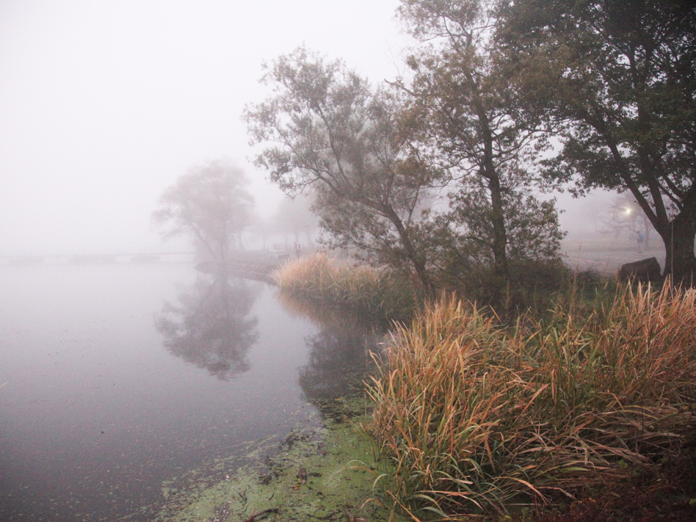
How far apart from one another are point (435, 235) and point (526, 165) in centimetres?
239

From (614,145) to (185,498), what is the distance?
31.7 ft

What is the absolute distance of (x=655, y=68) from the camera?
8801 millimetres

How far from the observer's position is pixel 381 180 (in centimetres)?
978

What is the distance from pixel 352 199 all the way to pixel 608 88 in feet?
19.2

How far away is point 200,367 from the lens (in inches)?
283

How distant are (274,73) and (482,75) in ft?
17.1

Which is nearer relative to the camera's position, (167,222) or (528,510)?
(528,510)

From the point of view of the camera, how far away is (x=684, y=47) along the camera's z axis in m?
8.37

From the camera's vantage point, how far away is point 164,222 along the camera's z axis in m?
35.2

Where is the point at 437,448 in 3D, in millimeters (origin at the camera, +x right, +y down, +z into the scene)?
(636, 1338, 3047)

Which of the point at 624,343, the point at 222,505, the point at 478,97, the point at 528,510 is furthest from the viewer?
the point at 478,97

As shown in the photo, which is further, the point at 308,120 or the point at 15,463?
the point at 308,120

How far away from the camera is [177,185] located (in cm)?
3485

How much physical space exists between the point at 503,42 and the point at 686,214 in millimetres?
5197

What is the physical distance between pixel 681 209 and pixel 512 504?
30.0ft

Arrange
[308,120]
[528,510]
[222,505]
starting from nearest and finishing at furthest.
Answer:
[528,510]
[222,505]
[308,120]

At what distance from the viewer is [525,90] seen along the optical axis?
7.44 meters

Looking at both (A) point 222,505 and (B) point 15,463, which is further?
(B) point 15,463

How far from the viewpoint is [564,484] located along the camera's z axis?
288 cm

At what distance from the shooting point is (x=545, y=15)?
8674 mm

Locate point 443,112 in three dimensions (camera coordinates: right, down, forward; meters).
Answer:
(1.74, -2.72, 7.81)

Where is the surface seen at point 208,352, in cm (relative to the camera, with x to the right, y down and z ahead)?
(-271, 177, 822)
